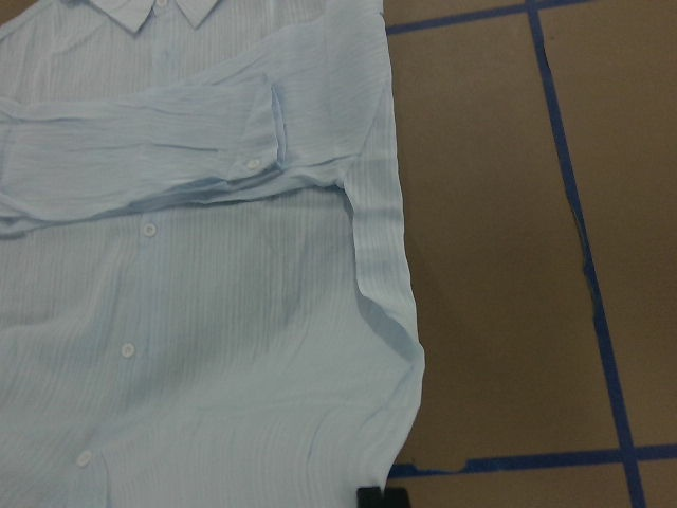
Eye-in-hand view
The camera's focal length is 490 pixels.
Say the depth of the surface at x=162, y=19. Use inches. roughly 20.8in
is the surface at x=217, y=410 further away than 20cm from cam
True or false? true
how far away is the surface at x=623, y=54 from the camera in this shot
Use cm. roughly 44.9cm
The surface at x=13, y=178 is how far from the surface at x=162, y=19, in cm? roughly 22.5cm
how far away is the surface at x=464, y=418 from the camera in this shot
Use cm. roughly 37.9cm
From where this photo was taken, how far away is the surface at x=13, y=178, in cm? roughly 47.3cm
